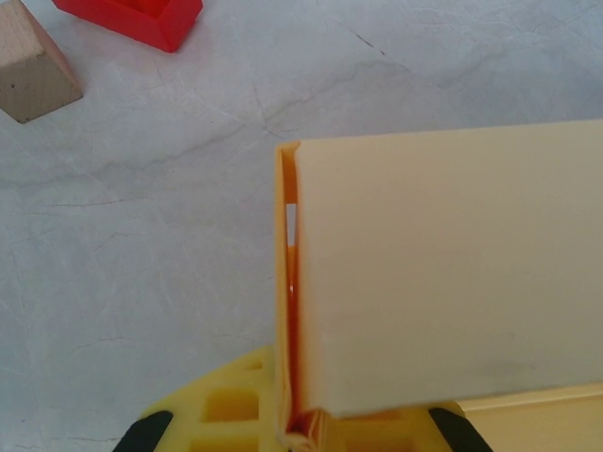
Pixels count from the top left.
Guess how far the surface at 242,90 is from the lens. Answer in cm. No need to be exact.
Looks like 17 cm.
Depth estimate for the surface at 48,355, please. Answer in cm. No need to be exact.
I'd estimate 14 cm.
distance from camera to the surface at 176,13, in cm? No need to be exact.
Maybe 16 cm.
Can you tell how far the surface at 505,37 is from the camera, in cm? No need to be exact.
Looks like 19 cm.
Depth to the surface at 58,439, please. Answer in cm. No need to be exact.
13 cm.
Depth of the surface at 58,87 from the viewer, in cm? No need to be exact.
That's 16 cm.
